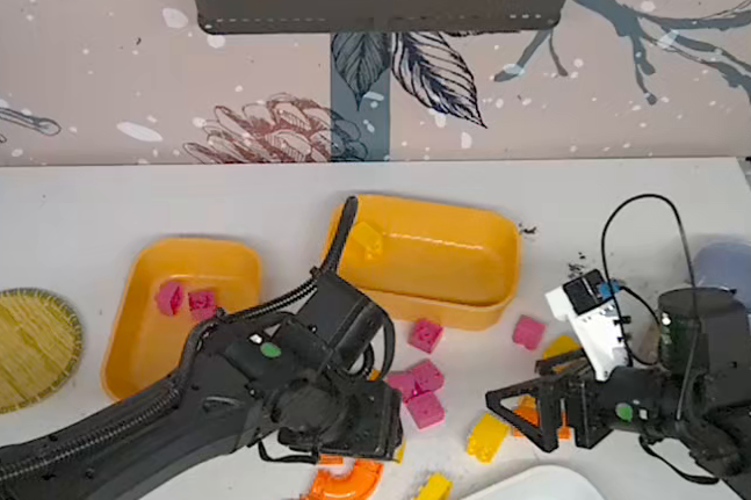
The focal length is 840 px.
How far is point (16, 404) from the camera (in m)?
0.975
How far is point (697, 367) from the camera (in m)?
0.660
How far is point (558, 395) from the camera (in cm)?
73.4
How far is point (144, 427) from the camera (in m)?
0.523
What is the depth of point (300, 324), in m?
0.673
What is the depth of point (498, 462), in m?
0.950
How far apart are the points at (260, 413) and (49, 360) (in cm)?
52.8
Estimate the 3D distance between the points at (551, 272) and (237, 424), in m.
0.662
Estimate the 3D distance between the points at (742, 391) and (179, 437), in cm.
44.0
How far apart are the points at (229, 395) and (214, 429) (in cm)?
2.5
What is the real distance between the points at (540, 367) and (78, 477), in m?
0.524
